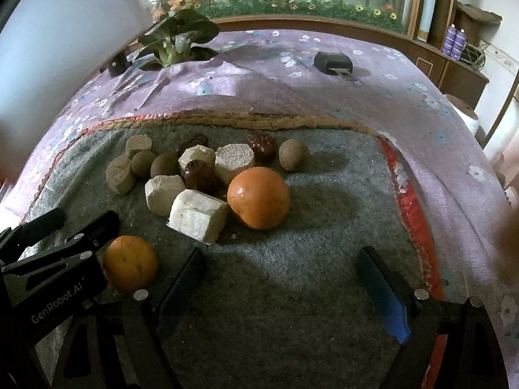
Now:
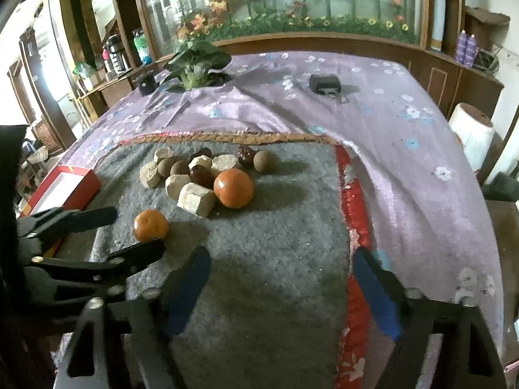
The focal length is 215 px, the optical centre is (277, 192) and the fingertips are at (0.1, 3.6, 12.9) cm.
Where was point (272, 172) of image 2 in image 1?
[303, 169]
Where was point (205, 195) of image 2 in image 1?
[216, 211]
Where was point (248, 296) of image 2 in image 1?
[303, 359]
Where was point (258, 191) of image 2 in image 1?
[290, 199]
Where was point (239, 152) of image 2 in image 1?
[254, 140]
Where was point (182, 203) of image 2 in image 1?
[176, 223]
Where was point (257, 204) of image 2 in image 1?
[293, 219]
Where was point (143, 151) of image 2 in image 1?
[111, 141]
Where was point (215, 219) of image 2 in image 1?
[230, 245]
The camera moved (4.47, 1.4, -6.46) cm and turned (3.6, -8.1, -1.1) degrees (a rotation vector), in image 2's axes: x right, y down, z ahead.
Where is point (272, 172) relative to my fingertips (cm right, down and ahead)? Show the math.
Same point in image 1: (303, 169)
Lens distortion: small
With the camera's turn undone = (303, 169) rotated by (-3.6, 8.1, 1.1) degrees = (335, 183)
Parallax in x = 335 - 272 = 63 px
Pixels from centre = 335 - 277 = 58 px
Depth = (focal length * move right - pixels from centre * move ahead) / parallax = (215 * 4.47 - 58 * (-6.46)) / 63 = (961.05 - (-374.68)) / 63 = 1335.73 / 63 = 21.2 cm
Right of the camera = (x - centre x) * depth / focal length = (272 - 277) * 21.2 / 215 = -0.5 cm
Down from the camera = (y - centre y) * depth / focal length = (172 - 192) * 21.2 / 215 = -2.0 cm
Offset = (right, down, depth) - fingertips = (-0.5, -2.0, 21.2) - (0.1, 3.6, 12.9) = (-0.6, -5.6, 8.3) cm
Between the fingers? no
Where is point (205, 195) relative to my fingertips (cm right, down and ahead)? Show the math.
Same point in image 1: (216, 211)
Lens distortion: small
With the camera's turn undone = (216, 211) rotated by (-3.6, 8.1, 1.1) degrees = (247, 223)
Parallax in x = 247 - 205 = 42 px
Pixels from centre = 247 - 277 = -30 px
Depth = (focal length * move right - pixels from centre * move ahead) / parallax = (215 * 4.47 - (-30) * (-6.46)) / 42 = (961.05 - 193.8) / 42 = 767.25 / 42 = 18.3 cm
Right of the camera: about -6.4 cm
Down from the camera: about 0.2 cm
Offset = (right, down, depth) - fingertips = (-6.4, 0.2, 18.3) - (0.1, 3.6, 12.9) = (-6.5, -3.4, 5.4) cm
Between the fingers? no
